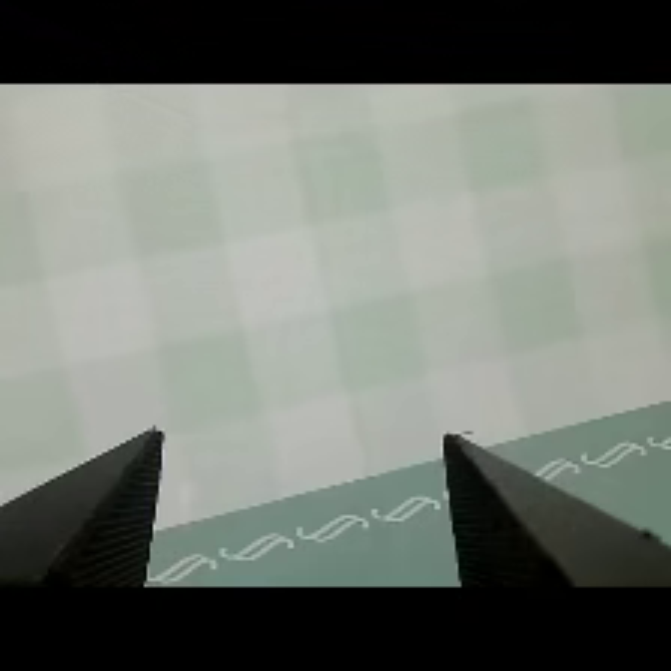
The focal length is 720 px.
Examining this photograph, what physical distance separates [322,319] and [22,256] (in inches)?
5.16

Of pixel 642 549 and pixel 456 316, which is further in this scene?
pixel 456 316

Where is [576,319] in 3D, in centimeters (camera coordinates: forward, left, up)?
(34.0, -12.5, 1.3)

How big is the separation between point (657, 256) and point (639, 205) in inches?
1.03

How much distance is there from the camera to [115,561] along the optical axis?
0.099 meters

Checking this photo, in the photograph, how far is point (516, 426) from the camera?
0.334m

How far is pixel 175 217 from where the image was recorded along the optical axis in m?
0.315

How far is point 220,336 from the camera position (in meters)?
0.316

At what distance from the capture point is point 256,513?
31.6 cm

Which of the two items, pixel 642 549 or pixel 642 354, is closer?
pixel 642 549

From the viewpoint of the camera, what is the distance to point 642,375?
344 mm

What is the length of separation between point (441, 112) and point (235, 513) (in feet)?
0.674

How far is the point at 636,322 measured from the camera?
0.344 metres

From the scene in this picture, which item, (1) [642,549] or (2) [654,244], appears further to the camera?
(2) [654,244]

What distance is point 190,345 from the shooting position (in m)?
0.314

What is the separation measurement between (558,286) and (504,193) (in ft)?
0.166

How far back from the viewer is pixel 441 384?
12.96 inches

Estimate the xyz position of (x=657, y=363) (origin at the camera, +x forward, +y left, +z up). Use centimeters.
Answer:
(34.5, -16.5, -0.8)

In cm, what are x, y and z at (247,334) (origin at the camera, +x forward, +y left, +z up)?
(31.7, 2.9, 0.6)

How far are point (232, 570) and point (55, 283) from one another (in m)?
0.146

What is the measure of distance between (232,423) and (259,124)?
134 millimetres
